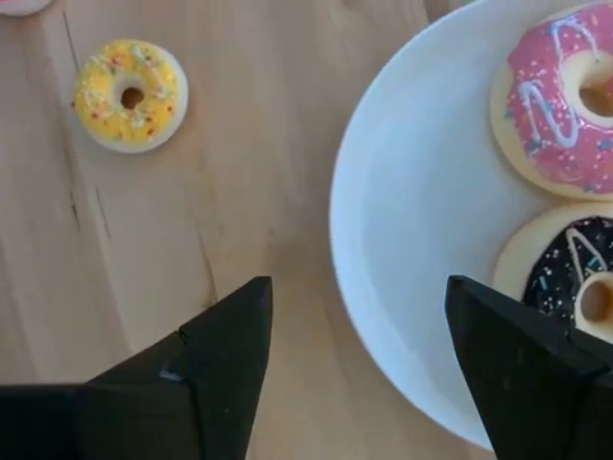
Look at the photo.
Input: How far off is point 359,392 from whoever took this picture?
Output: Roughly 183 millimeters from the viewpoint.
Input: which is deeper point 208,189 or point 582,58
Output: Point 208,189 is further.
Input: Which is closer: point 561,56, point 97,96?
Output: The closer one is point 561,56.
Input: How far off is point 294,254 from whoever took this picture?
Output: Roughly 188 millimeters from the viewpoint.
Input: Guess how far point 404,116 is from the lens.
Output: 175 millimeters.
